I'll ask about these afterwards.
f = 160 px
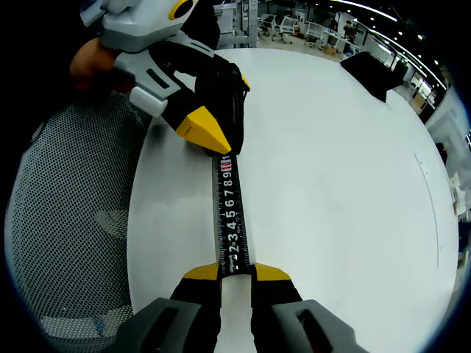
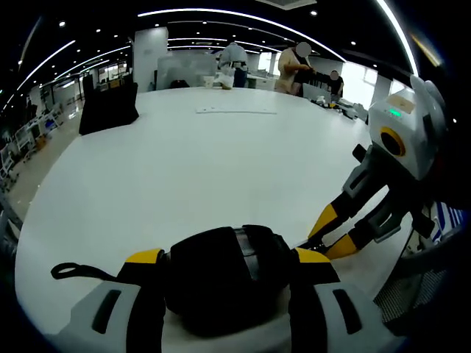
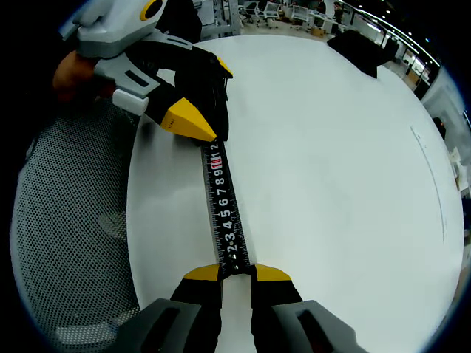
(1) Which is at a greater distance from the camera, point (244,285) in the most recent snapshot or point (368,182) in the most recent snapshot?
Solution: Probably point (368,182) in the most recent snapshot.
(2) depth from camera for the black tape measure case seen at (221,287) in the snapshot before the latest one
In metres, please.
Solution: 0.058 meters.
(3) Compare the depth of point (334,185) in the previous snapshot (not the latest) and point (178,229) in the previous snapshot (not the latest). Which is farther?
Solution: The more distant is point (334,185) in the previous snapshot (not the latest).
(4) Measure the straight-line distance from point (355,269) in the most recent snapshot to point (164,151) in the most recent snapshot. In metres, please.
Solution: Just about 0.246 meters.
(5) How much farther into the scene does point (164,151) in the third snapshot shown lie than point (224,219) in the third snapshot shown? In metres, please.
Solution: Point (164,151) in the third snapshot shown is farther by 0.048 meters.
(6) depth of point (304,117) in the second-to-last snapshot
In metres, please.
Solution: 0.581 meters from the camera.
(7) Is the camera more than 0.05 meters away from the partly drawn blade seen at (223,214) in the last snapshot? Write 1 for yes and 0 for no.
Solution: 1
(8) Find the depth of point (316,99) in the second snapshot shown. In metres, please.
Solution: The depth is 1.072 meters.
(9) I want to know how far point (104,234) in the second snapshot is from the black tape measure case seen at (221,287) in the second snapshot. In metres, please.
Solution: Just about 0.171 meters.
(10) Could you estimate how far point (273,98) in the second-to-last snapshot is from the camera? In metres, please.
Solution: Somewhere near 0.834 meters.
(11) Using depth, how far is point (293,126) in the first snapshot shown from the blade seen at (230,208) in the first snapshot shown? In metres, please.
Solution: Roughly 0.131 meters.
